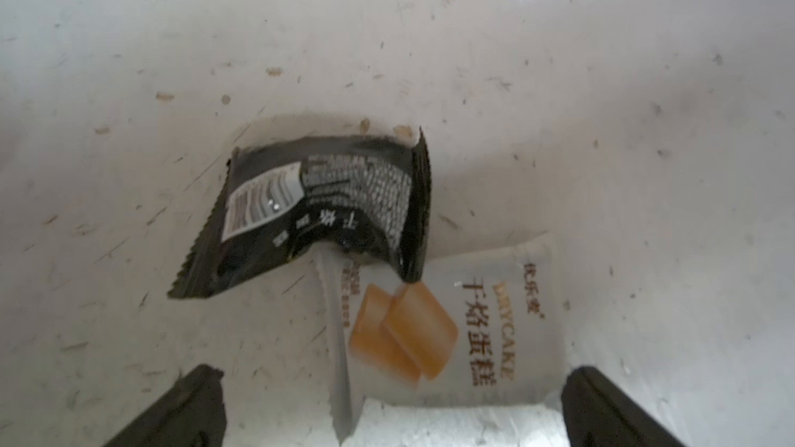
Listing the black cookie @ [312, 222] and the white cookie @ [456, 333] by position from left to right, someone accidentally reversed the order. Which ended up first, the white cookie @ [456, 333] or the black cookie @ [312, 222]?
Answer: The white cookie
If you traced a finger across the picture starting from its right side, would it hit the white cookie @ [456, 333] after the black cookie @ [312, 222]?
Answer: No
